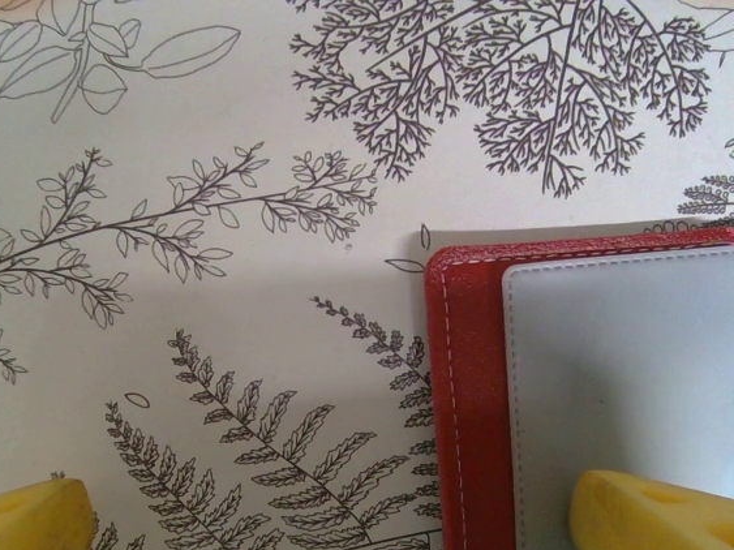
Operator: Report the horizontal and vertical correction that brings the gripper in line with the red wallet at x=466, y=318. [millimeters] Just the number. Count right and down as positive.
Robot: 25, -29
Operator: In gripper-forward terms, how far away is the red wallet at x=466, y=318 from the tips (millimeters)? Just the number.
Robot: 16
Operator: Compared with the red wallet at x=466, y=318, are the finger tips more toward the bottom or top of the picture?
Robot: bottom
